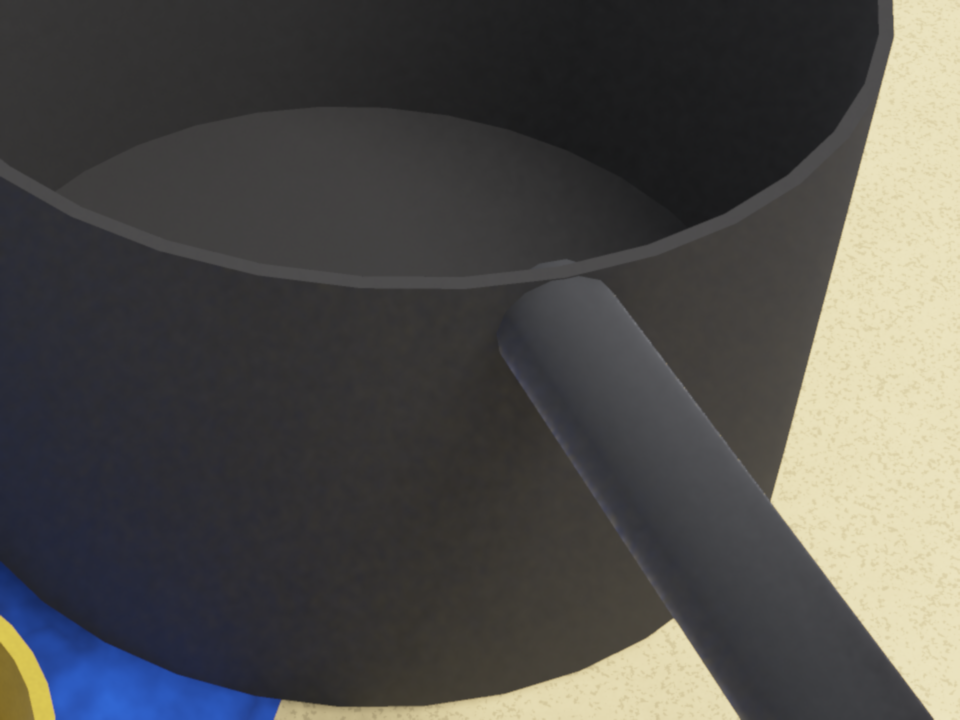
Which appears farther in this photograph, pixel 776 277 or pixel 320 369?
pixel 776 277

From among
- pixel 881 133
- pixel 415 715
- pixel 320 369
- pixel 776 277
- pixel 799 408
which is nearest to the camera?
pixel 320 369

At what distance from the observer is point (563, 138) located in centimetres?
61.2

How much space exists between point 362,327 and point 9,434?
0.311 feet

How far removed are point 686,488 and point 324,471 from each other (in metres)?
0.095

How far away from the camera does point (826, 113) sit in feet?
1.698

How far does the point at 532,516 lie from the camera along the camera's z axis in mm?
453

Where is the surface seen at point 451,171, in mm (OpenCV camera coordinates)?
(-7, -47, 605)

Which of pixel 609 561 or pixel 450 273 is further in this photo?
pixel 450 273

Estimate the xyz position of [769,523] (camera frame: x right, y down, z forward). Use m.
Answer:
(0.042, 0.024, 0.355)

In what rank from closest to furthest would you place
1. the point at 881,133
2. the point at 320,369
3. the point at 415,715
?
the point at 320,369 → the point at 415,715 → the point at 881,133

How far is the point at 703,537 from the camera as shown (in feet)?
1.160

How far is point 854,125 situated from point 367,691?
0.480 ft

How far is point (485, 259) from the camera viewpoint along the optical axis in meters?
0.581

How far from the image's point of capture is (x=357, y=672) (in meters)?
0.478

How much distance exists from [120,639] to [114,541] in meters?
0.030

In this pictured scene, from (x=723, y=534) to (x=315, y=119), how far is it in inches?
11.34

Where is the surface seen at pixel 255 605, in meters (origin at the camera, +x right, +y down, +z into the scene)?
(-0.043, 0.047, 0.466)

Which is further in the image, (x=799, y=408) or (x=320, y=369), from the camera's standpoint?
(x=799, y=408)

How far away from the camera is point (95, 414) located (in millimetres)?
445

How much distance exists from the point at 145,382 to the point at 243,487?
0.028 metres

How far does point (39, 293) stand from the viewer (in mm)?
433

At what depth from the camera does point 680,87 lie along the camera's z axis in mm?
578
